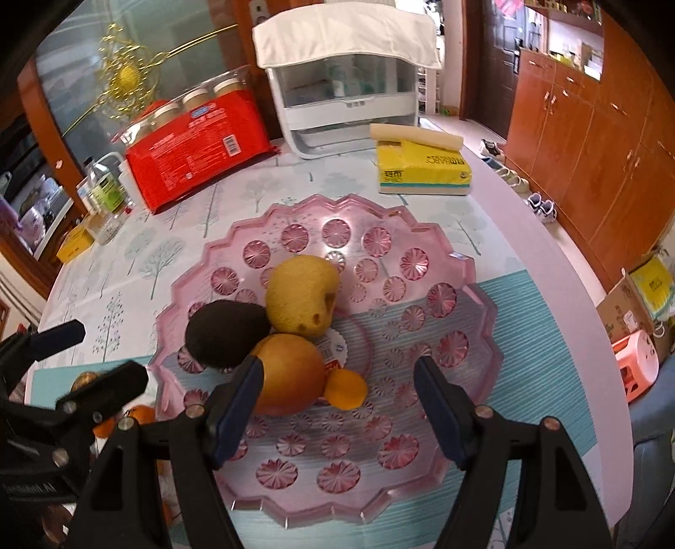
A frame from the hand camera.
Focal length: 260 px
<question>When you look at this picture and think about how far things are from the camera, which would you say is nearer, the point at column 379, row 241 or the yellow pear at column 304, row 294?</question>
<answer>The yellow pear at column 304, row 294.</answer>
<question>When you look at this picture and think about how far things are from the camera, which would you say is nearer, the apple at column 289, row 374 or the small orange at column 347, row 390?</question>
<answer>The apple.</answer>
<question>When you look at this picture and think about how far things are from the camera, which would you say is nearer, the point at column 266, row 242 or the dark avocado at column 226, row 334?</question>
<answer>The dark avocado at column 226, row 334.</answer>
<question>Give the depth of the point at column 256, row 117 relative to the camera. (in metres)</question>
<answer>~0.412 m.</answer>
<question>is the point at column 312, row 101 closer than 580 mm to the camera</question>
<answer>Yes.</answer>
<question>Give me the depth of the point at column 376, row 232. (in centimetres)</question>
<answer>~24.3 cm.</answer>
